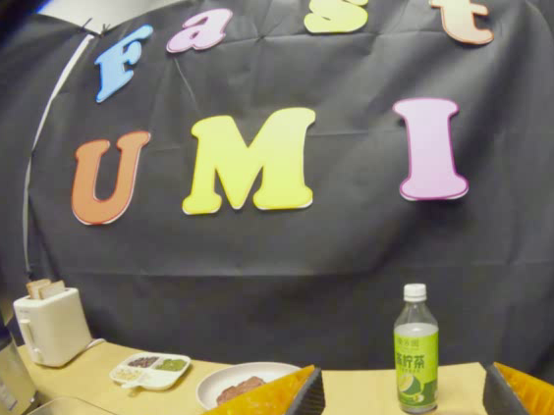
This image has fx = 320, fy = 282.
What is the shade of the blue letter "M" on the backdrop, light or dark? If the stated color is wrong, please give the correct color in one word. Yellow
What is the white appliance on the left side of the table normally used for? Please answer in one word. Toasting
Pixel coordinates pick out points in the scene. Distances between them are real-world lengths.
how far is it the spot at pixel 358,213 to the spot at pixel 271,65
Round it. 55 centimeters
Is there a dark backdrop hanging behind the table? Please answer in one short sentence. Yes, a dark backdrop hangs behind the table.
